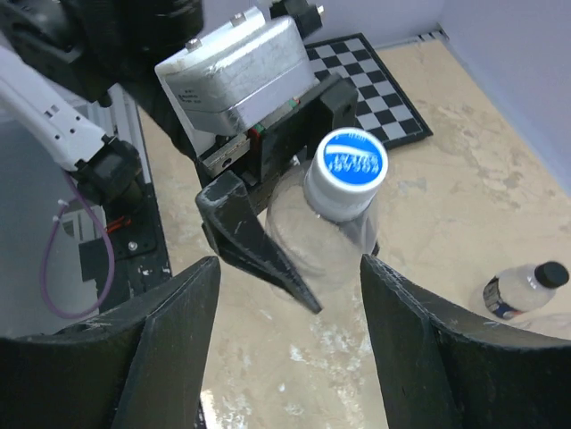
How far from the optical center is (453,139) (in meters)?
0.68

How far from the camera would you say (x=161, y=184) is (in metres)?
0.61

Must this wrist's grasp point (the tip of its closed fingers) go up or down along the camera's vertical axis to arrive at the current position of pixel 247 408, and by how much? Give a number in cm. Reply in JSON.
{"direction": "down", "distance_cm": 23.1}

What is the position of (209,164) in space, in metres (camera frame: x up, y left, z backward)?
(0.027, 0.041, -0.172)

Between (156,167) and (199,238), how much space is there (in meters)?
0.17

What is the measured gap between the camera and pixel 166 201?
59.8 cm

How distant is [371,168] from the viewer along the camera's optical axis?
136 millimetres

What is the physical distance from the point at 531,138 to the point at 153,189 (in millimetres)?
730

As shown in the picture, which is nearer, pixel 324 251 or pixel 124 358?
pixel 124 358

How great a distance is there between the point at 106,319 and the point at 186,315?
0.075ft

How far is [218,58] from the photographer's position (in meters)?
0.11

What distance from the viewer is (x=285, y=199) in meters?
0.18

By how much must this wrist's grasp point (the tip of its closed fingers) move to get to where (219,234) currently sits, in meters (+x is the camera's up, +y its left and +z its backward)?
(0.009, 0.041, -0.056)

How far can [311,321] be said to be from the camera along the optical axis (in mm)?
515

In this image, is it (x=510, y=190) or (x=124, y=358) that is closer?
(x=124, y=358)

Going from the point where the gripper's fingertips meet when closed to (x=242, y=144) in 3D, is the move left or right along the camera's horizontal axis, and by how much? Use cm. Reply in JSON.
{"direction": "left", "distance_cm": 2.4}

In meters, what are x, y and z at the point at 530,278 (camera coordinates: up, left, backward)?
(-0.071, -0.288, -0.420)

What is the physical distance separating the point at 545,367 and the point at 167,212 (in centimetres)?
59.6

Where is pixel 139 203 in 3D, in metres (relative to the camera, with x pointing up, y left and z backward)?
(0.027, 0.249, -0.570)

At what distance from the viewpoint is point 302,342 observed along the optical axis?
1.643ft

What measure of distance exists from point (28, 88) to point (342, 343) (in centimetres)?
50.2

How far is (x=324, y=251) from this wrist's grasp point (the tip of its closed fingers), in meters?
0.03

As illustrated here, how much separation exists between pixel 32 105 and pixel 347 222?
1.360 ft

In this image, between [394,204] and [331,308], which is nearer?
[331,308]

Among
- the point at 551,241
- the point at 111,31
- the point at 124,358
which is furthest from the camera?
the point at 551,241

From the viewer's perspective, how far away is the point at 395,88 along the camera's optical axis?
71.4 cm

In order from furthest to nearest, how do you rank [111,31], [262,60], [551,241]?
[551,241] > [111,31] > [262,60]
